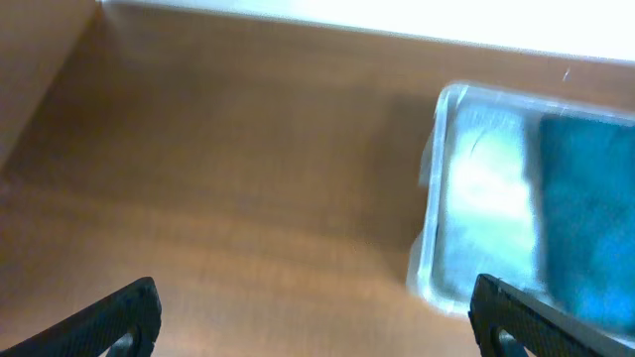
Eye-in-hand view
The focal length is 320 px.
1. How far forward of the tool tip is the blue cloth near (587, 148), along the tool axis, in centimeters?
28.6 centimeters
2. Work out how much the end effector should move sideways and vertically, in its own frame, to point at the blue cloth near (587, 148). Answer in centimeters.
right: 31.9 centimeters and down: 6.1 centimeters
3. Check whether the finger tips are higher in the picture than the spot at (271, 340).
yes
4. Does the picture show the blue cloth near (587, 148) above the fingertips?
yes
